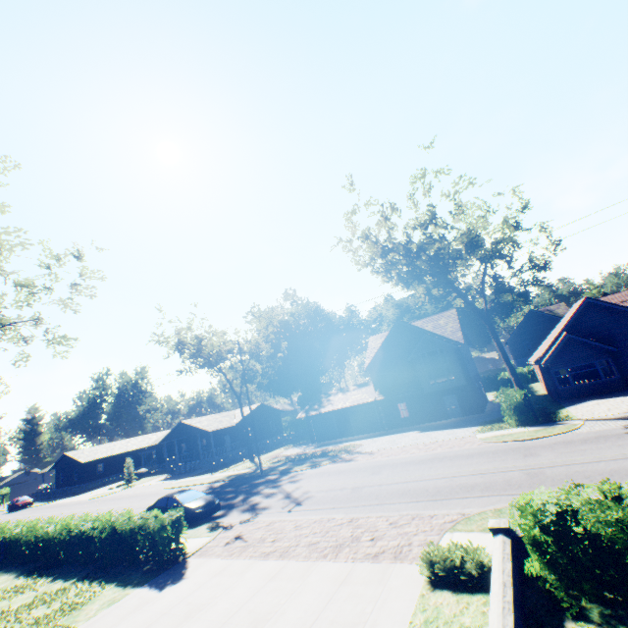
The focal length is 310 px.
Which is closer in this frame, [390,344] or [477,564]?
[477,564]

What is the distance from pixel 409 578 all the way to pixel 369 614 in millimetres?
1501

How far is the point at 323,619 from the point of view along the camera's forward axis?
723 cm

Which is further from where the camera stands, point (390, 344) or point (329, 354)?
point (329, 354)

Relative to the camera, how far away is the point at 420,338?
32406mm

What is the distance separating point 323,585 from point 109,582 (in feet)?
31.8

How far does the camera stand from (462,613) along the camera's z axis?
6.41m

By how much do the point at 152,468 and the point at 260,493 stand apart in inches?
2086

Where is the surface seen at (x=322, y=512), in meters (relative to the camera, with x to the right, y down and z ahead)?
(0.38, 8.95, 14.14)

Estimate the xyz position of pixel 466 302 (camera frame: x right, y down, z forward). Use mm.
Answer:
(11890, -879, 24469)

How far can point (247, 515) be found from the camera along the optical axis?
1644cm

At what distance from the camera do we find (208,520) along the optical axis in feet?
55.8

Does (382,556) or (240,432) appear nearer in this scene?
(382,556)

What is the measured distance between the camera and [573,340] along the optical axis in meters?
26.6

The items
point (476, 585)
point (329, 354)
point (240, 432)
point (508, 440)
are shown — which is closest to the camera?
point (476, 585)

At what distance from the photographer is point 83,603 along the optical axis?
10.9 meters

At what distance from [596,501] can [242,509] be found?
1677 centimetres

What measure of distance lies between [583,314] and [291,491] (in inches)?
1112

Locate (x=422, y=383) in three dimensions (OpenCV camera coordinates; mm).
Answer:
(11179, 7133, 32375)

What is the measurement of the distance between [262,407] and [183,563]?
39570mm

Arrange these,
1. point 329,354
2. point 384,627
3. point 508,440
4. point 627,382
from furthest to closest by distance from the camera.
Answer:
point 329,354
point 627,382
point 508,440
point 384,627

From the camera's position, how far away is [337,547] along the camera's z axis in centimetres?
1052

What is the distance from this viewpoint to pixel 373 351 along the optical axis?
127 feet
